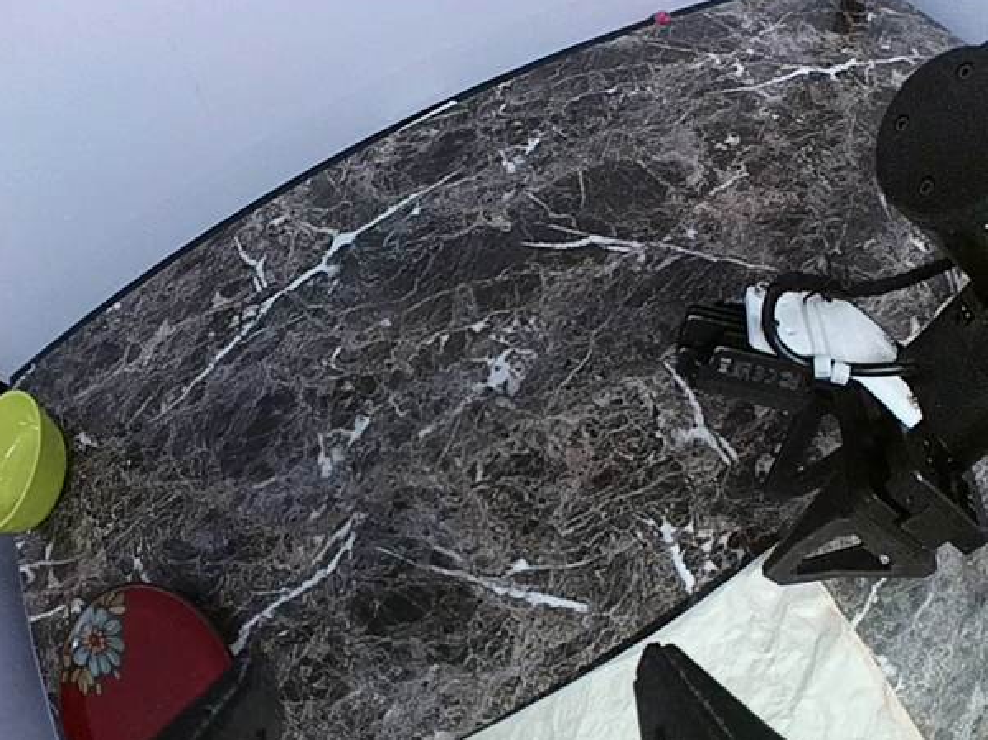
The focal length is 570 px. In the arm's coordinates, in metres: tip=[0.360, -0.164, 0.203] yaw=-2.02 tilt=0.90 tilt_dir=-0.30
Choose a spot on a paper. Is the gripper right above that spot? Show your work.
Paper: pixel (780, 645)
Spot straight below the gripper: (530, 659)
Error right in the image ≈ 0.130 m
Error up in the image ≈ -0.009 m (measured parallel to the ground, though from here the point appears above the landing spot)
Image right, in the arm's axes = (cos(yaw), sin(yaw)) = (cos(-2.02), sin(-2.02)) = (-0.434, -0.901)
Image up, in the arm's axes = (-sin(yaw), cos(yaw)) = (0.901, -0.434)
Move = error right × image right + error up × image up = 0.130 × (-0.434, -0.901) + (-0.009) × (0.901, -0.434) = (-0.065, -0.113) m
New position = tip + move = (0.360, -0.164) + (-0.065, -0.113) = (0.295, -0.277) m
Distance to move = √((-0.065)² + (-0.113)²) = 0.130 m
Lined up (within 0.02 m)? 0.130 ≥ 0.02, so no
